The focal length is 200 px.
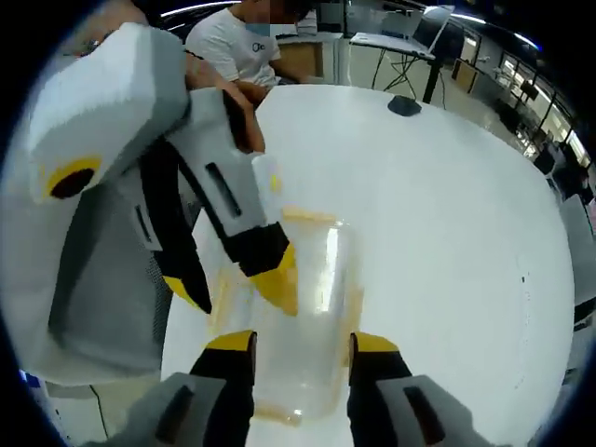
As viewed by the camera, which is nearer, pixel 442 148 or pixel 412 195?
pixel 412 195

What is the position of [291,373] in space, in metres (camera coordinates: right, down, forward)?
(-0.008, 0.152, 0.179)

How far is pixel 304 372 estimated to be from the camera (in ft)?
0.588

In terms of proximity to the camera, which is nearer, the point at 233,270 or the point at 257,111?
the point at 233,270

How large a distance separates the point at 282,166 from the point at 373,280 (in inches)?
8.48

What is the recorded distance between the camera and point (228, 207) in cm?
8.1

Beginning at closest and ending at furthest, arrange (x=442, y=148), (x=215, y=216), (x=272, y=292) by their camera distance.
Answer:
(x=215, y=216) → (x=272, y=292) → (x=442, y=148)

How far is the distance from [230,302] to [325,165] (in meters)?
0.239

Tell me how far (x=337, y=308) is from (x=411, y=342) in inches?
4.06

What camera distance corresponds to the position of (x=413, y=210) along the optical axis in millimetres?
247

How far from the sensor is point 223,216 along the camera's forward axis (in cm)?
8.2

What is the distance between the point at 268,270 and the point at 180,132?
77 mm

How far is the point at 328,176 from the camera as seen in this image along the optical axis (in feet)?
0.920

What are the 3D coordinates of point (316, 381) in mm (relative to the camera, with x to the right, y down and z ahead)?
(19, 160, 174)

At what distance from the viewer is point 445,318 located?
183 mm

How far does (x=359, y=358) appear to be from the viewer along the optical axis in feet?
0.254

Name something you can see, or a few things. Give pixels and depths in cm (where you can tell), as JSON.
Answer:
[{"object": "container", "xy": [317, 279], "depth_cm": 22.2}, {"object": "white shirt", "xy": [228, 47]}]

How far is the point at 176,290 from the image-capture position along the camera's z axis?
0.137 meters
